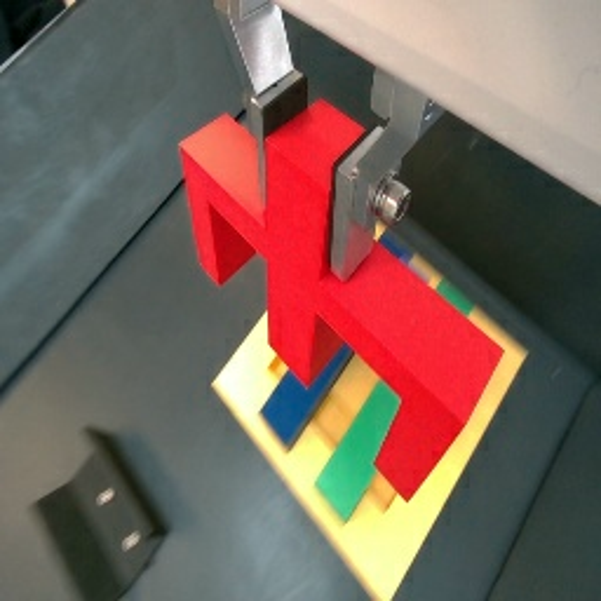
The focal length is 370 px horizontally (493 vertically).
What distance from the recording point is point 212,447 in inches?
16.90

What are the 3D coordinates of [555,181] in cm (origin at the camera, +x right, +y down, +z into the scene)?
(23.7, -8.0, 32.8)

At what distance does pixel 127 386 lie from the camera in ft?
1.519

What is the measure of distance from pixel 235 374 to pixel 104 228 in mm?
266

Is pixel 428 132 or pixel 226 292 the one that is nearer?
pixel 428 132

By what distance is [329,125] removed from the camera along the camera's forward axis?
0.433ft

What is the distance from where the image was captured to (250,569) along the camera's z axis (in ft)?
1.268

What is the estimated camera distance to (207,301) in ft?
1.597

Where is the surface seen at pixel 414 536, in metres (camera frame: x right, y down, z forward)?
(0.110, 0.162, 0.332)

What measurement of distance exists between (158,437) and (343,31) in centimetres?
43.2

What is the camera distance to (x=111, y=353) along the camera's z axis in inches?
18.85

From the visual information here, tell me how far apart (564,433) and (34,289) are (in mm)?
653

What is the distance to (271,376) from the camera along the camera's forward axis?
1.288ft

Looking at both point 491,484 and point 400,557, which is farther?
point 491,484

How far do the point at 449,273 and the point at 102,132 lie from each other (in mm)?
486

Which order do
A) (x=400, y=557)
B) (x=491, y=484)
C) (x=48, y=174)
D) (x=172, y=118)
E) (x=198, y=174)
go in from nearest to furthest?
1. (x=198, y=174)
2. (x=400, y=557)
3. (x=491, y=484)
4. (x=48, y=174)
5. (x=172, y=118)

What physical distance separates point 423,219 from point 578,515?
28.9 cm

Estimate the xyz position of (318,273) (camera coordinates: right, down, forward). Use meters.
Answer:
(0.009, -0.008, 0.141)

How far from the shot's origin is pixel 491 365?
0.123 m

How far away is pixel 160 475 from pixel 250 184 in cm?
35.2

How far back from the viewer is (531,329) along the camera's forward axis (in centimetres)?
43.3

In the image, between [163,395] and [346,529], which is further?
[163,395]

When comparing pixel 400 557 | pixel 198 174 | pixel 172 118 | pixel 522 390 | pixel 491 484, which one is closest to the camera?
pixel 198 174
